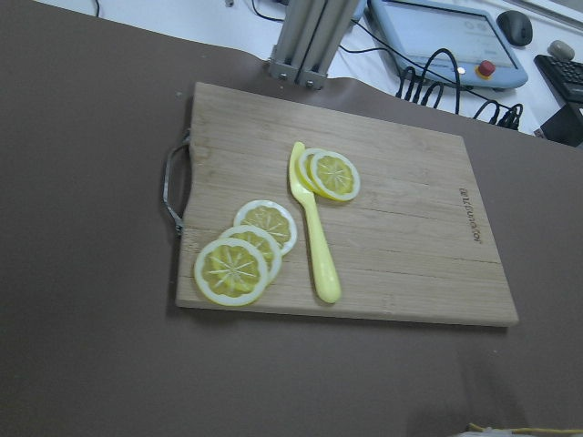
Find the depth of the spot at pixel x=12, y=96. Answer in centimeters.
Looks like 38.6cm.
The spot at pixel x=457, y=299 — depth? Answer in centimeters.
Roughly 40.8cm from the viewpoint.
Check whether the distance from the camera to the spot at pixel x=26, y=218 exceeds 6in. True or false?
True
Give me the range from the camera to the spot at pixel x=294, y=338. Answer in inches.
About 14.0in.
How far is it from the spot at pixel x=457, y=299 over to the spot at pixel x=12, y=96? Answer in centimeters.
About 45.7cm apart.
